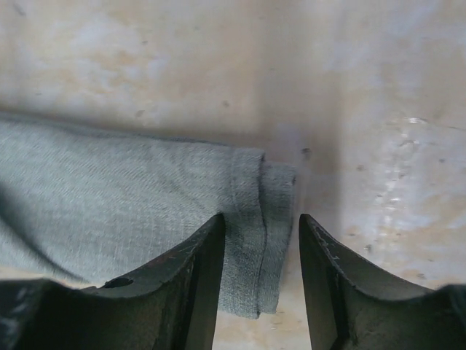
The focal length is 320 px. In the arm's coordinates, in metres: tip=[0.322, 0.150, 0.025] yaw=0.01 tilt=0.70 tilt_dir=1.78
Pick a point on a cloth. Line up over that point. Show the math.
Cloth: at (84, 197)
Spot straight below the gripper: (262, 220)
Error right in the image ≈ -0.090 m
Error up in the image ≈ 0.008 m
Image right, in the arm's axes = (cos(yaw), sin(yaw)) = (cos(0.01), sin(0.01)) = (1.000, 0.010)
Image up, in the arm's axes = (-sin(yaw), cos(yaw)) = (-0.010, 1.000)
Move = error right * image right + error up * image up = -0.090 * (1.000, 0.010) + 0.008 * (-0.010, 1.000) = (-0.090, 0.007) m
Goal = tip + move = (0.322, 0.150) + (-0.090, 0.007) = (0.232, 0.157) m
Distance to move = sqrt((-0.090)^2 + 0.007^2) = 0.090 m
Lined up before the move (within 0.02 m)? 0.090 >= 0.02, so no
